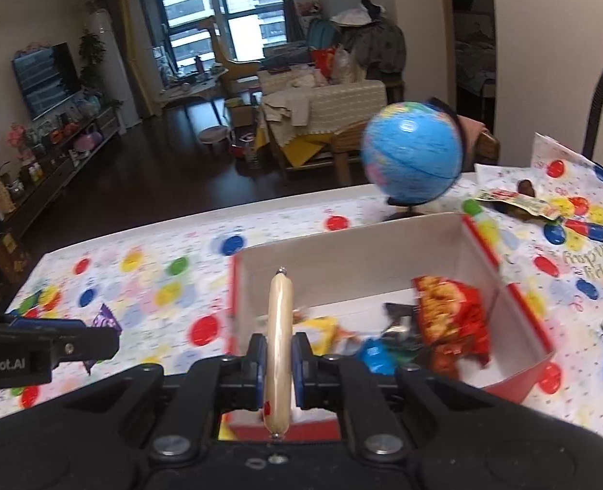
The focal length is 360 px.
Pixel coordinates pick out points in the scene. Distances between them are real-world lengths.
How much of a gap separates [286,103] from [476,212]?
5.100 feet

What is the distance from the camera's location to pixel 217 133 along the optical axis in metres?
2.846

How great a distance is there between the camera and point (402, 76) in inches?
75.54

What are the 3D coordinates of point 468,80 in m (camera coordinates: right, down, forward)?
(1.632, -1.595, 2.961)

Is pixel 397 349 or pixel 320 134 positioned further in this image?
pixel 320 134

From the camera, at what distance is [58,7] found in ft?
9.423

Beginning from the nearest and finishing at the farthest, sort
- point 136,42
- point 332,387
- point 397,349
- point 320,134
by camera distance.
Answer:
point 332,387
point 397,349
point 320,134
point 136,42

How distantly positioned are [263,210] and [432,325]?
1.341 ft

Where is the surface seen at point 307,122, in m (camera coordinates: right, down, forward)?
(0.041, -0.693, 1.959)

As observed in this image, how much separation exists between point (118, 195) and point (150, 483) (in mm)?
2981

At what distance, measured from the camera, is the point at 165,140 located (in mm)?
3476

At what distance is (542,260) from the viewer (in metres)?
0.445

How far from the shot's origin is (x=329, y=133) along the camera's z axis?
200.5 cm

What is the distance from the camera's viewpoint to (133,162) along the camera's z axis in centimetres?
314.6

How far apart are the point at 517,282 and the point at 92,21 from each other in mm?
5092

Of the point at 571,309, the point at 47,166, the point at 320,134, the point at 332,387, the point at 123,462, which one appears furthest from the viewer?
the point at 47,166

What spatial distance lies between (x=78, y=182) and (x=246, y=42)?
2.856 meters

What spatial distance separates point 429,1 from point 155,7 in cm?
391.4

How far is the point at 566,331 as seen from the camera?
343mm

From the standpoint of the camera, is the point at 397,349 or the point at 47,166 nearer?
the point at 397,349

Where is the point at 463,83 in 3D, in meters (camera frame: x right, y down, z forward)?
(1.604, -1.585, 3.023)

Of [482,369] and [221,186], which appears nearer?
[482,369]

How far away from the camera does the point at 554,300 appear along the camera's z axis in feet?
1.238
